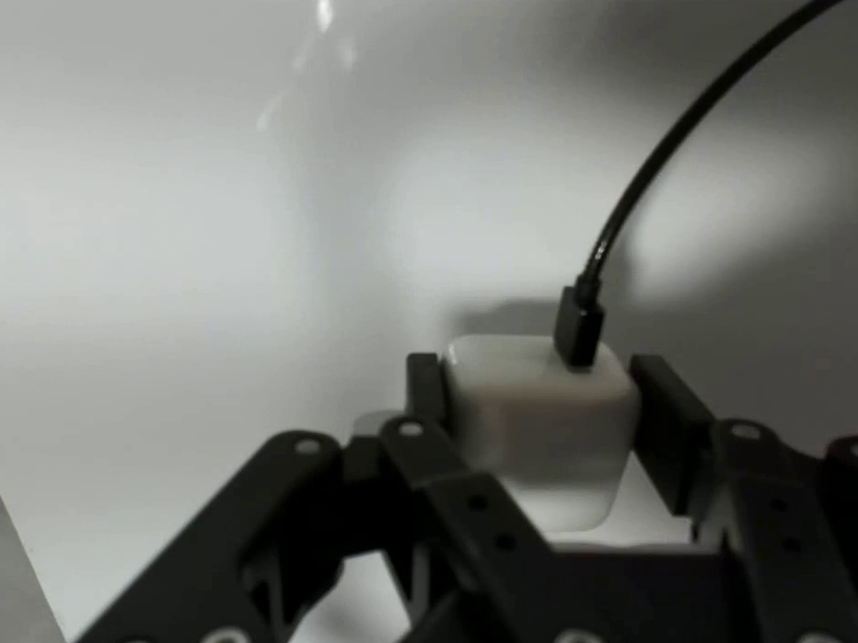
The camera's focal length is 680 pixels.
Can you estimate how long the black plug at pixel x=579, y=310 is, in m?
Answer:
roughly 0.020 metres
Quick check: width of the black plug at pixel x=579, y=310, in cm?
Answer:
roughly 1.1 centimetres
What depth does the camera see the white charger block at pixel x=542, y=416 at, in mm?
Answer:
roughly 154 millimetres
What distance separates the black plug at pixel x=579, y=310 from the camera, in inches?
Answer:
roughly 6.2 inches
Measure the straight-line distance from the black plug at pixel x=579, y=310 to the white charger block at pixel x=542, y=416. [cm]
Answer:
roughly 2.6 centimetres
